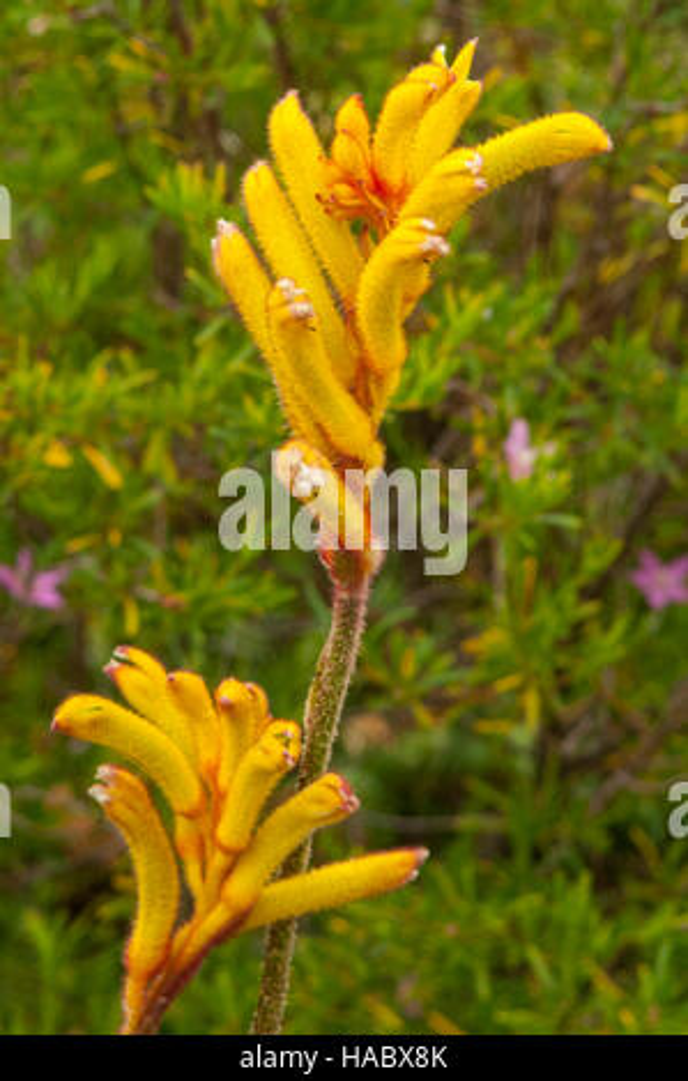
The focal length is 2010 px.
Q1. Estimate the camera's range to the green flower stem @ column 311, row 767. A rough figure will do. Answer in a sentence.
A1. From the lens, the green flower stem @ column 311, row 767 is about 35 cm away.

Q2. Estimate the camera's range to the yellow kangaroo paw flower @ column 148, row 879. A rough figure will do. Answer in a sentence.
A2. From the lens, the yellow kangaroo paw flower @ column 148, row 879 is about 35 cm away.

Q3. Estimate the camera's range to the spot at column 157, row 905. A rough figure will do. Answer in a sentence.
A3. From the lens, the spot at column 157, row 905 is about 35 cm away.

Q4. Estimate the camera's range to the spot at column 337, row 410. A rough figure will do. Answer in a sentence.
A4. From the lens, the spot at column 337, row 410 is about 33 cm away.

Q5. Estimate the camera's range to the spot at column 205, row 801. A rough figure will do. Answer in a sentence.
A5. From the lens, the spot at column 205, row 801 is about 35 cm away.

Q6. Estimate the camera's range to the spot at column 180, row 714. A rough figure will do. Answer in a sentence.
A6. From the lens, the spot at column 180, row 714 is about 35 cm away.

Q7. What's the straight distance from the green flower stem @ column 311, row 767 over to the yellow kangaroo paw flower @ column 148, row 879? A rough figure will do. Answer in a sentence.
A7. The green flower stem @ column 311, row 767 and the yellow kangaroo paw flower @ column 148, row 879 are 4 cm apart.

